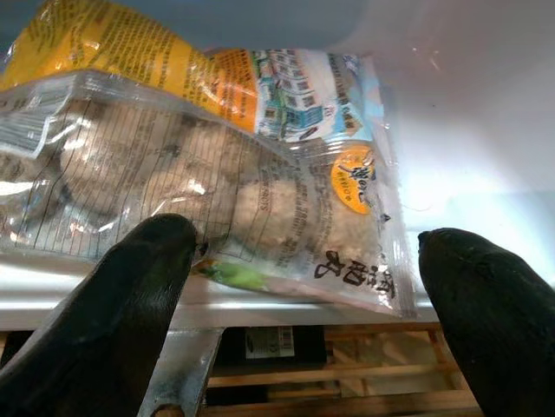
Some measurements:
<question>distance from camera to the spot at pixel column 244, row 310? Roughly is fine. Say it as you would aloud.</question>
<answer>twelve centimetres</answer>
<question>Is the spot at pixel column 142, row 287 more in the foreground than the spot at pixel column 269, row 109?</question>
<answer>yes</answer>
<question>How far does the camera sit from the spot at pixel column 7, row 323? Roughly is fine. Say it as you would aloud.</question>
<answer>eleven centimetres</answer>
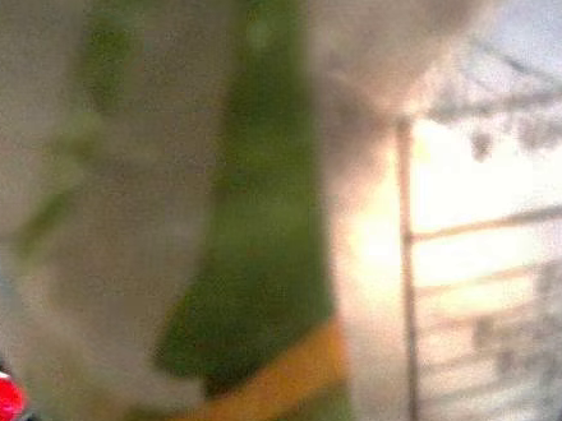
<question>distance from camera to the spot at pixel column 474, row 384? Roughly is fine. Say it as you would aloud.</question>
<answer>six centimetres</answer>
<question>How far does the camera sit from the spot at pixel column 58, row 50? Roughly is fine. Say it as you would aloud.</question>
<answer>six centimetres</answer>
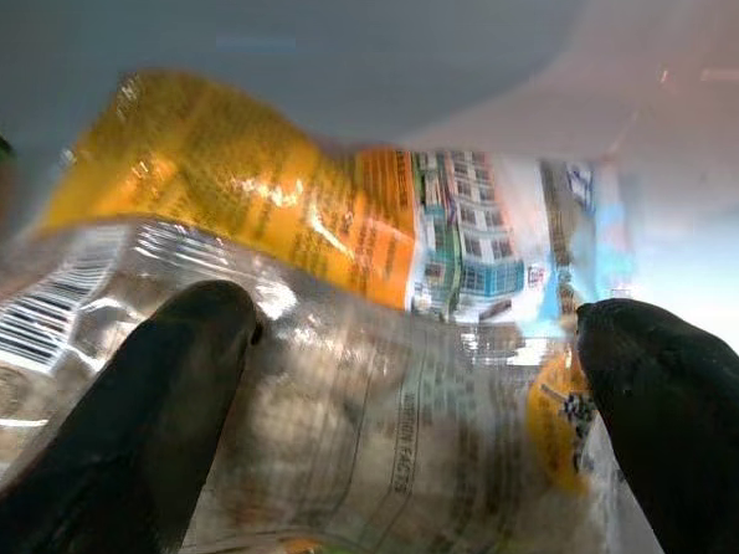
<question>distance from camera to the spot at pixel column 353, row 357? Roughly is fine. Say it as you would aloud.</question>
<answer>eleven centimetres</answer>
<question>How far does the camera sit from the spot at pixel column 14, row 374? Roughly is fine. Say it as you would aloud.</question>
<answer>nine centimetres</answer>
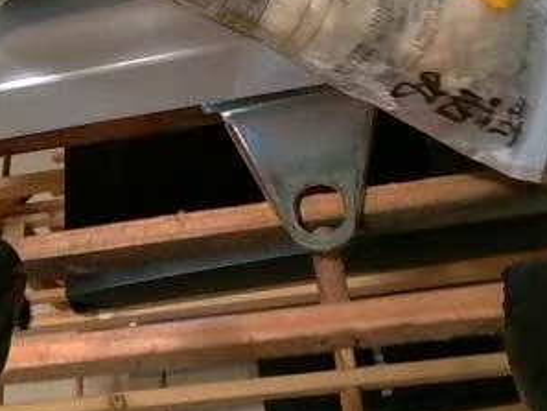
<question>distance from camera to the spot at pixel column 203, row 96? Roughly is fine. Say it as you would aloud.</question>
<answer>seventeen centimetres</answer>
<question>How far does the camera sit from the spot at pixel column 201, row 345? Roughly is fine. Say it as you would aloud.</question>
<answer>nineteen centimetres</answer>
